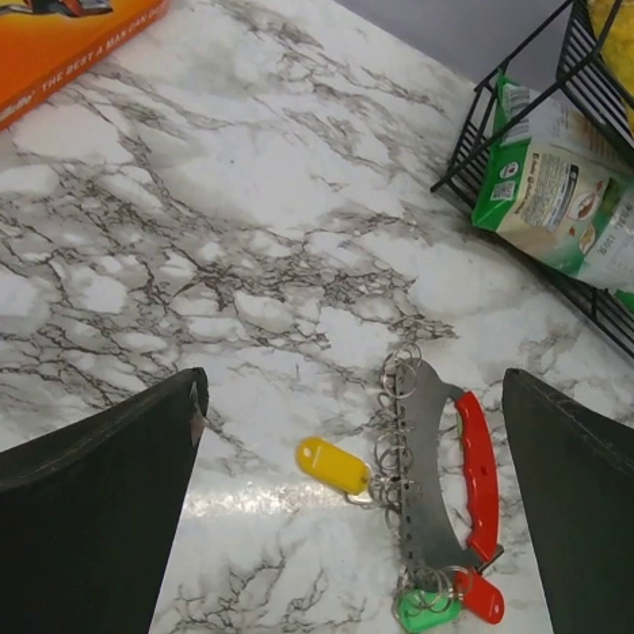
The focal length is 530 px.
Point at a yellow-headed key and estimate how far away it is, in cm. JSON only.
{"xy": [321, 458], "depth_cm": 31.0}
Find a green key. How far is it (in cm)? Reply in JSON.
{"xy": [423, 610], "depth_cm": 31.0}
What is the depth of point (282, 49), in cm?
43.3
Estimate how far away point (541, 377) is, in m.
0.468
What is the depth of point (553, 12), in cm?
52.1
